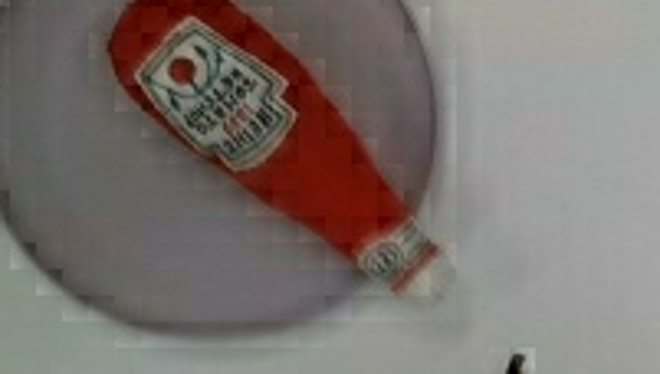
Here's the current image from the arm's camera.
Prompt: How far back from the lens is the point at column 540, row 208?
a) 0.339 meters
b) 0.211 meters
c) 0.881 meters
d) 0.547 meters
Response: d

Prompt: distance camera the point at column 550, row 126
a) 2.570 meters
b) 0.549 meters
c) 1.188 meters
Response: b

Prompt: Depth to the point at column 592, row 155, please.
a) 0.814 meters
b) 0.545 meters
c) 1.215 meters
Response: b

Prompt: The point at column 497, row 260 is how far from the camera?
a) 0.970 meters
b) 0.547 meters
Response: b

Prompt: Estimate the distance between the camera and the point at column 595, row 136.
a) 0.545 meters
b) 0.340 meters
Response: a

